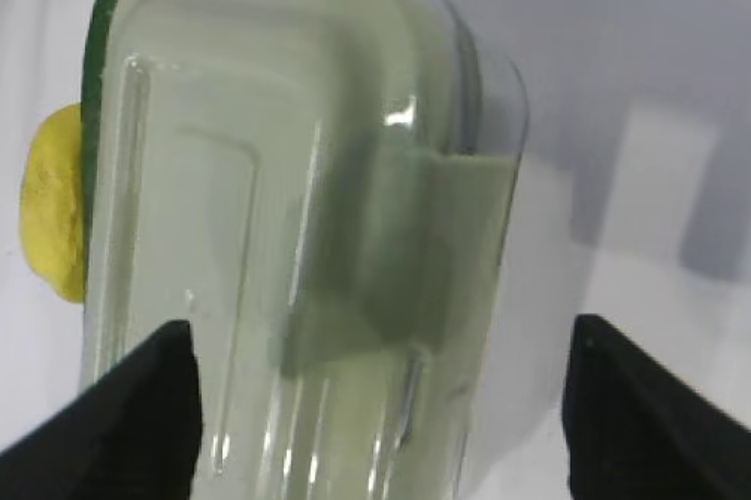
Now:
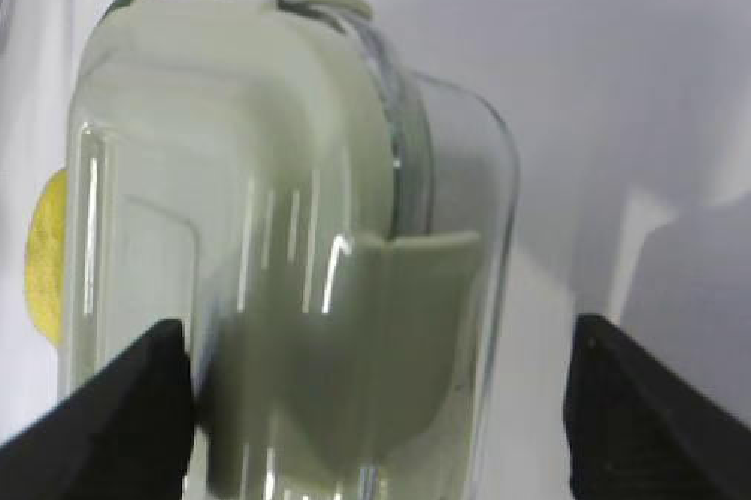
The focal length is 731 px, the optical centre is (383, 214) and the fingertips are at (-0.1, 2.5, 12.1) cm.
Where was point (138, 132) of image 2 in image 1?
[193, 65]
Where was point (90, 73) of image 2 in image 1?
[134, 11]
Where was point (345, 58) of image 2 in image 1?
[420, 1]
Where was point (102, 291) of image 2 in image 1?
[142, 218]
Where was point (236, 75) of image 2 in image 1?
[308, 13]
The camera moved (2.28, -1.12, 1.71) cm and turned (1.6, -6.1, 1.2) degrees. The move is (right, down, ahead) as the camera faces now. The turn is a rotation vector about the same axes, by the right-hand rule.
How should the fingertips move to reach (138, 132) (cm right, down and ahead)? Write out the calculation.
Same point in image 1: (193, 65)
Lens distortion: small
Without the rotation = (193, 65) rotated by (-1.6, 6.1, -1.2) degrees = (272, 92)
Disparity in x = 272 - 138 = 134 px
Pixels from centre = 272 - 383 = -111 px
Depth = (focal length * move right - pixels from centre * move ahead) / disparity = (731 * 2.28 - (-111) * 1.71) / 134 = (1666.68 - (-189.81)) / 134 = 1856.49 / 134 = 13.9 cm
Right of the camera = (x - centre x) * depth / focal length = (138 - 383) * 13.9 / 731 = -4.7 cm
Down from the camera = (y - centre y) * depth / focal length = (132 - 214) * 13.9 / 731 = -1.6 cm
From the fingertips = (right, down, depth) - fingertips = (-4.7, -1.6, 13.9) - (-0.1, 2.5, 12.1) = (-4.6, -4.1, 1.8) cm
Between the fingers? no
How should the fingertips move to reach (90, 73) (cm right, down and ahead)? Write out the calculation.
Same point in image 1: (134, 11)
Lens distortion: small
Without the rotation = (134, 11) rotated by (-1.6, 6.1, -1.2) degrees = (216, 43)
Disparity in x = 216 - 90 = 126 px
Pixels from centre = 216 - 383 = -167 px
Depth = (focal length * move right - pixels from centre * move ahead) / disparity = (731 * 2.28 - (-167) * 1.71) / 126 = (1666.68 - (-285.57)) / 126 = 1952.25 / 126 = 15.5 cm
Right of the camera = (x - centre x) * depth / focal length = (90 - 383) * 15.5 / 731 = -6.2 cm
Down from the camera = (y - centre y) * depth / focal length = (73 - 214) * 15.5 / 731 = -3.0 cm
From the fingertips = (right, down, depth) - fingertips = (-6.2, -3.0, 15.5) - (-0.1, 2.5, 12.1) = (-6.1, -5.5, 3.4) cm
Between the fingers? no
